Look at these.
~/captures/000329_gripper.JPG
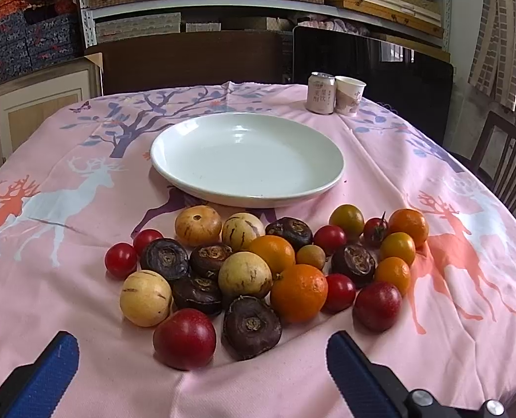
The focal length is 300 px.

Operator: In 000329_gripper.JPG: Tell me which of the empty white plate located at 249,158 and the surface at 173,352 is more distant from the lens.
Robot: empty white plate located at 249,158
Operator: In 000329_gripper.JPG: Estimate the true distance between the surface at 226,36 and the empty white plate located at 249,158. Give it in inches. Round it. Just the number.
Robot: 42
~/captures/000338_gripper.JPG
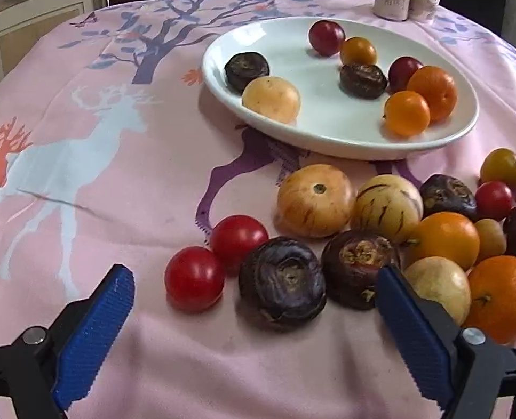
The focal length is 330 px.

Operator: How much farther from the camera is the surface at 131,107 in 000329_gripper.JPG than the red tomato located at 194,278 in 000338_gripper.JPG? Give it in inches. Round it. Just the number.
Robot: 19
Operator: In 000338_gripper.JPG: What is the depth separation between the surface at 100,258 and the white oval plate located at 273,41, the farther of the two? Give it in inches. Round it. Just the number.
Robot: 6
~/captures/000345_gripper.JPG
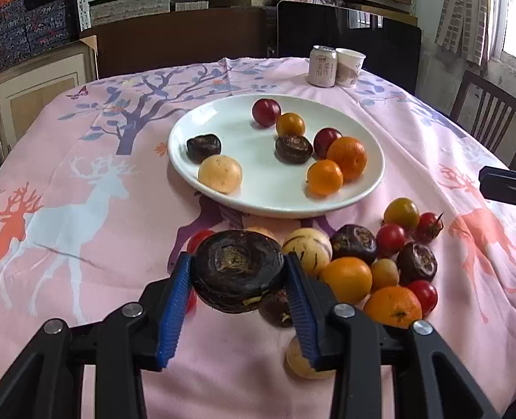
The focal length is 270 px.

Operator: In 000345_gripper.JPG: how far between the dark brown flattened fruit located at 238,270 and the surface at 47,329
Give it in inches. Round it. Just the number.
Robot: 3
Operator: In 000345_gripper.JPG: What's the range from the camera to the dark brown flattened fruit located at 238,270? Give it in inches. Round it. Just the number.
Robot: 4
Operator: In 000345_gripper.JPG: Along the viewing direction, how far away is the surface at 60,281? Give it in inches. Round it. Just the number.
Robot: 7
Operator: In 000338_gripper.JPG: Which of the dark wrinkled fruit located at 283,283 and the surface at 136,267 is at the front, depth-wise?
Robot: dark wrinkled fruit located at 283,283
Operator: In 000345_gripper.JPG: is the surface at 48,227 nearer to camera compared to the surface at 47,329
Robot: no
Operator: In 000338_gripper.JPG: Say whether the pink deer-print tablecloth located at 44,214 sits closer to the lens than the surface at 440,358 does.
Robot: no
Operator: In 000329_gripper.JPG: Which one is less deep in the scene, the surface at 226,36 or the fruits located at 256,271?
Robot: fruits located at 256,271
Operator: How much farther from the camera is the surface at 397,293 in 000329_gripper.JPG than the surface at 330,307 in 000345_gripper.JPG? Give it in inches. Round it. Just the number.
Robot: 5
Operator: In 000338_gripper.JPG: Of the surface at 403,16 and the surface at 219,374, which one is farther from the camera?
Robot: surface at 403,16
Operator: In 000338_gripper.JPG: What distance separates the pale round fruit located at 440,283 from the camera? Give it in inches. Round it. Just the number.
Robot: 5
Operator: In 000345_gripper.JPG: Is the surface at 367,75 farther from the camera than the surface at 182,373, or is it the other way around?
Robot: surface at 367,75
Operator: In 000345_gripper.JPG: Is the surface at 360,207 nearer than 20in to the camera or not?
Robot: yes
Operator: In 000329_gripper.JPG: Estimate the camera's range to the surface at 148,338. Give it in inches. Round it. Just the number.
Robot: 8
